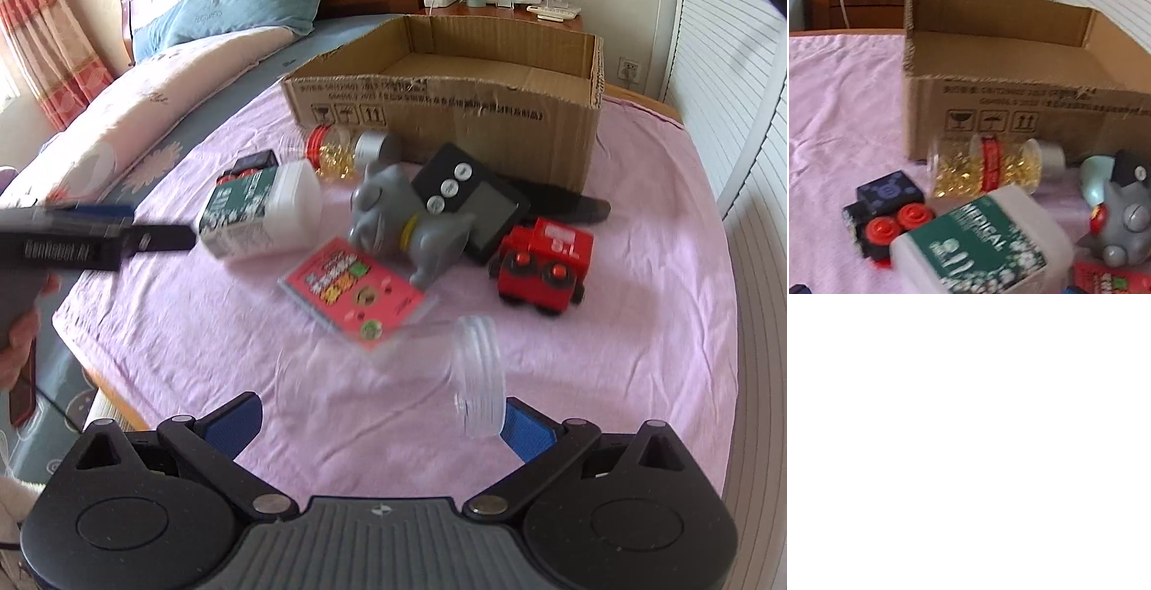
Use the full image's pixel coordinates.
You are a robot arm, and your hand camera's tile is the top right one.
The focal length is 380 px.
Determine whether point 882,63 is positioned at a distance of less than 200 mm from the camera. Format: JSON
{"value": false}

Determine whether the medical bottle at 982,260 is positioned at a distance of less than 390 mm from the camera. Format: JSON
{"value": true}

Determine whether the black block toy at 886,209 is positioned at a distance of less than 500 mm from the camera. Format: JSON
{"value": true}

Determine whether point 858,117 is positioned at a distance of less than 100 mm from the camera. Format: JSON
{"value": false}

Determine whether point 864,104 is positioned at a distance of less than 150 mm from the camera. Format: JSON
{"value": false}

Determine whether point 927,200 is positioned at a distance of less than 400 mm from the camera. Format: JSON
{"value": true}

